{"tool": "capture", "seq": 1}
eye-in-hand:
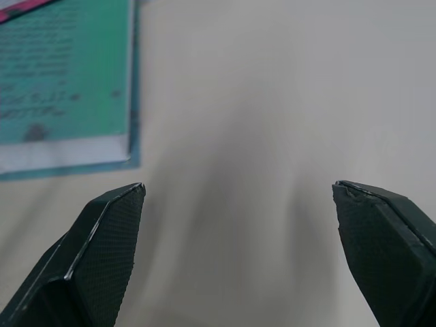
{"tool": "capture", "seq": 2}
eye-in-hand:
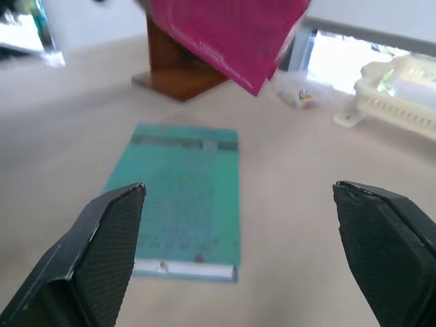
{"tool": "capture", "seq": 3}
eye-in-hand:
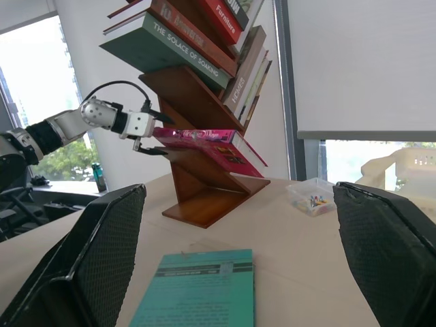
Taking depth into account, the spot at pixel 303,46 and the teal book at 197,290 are 788 millimetres apart.
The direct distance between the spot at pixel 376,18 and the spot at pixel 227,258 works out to 737 millimetres.
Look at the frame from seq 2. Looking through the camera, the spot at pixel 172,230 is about 304 millimetres away.
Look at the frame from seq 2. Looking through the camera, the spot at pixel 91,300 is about 61 millimetres away.
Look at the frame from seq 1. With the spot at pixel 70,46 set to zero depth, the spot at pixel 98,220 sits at -92 millimetres.
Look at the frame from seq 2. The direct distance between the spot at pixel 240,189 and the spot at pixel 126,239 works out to 311 millimetres.
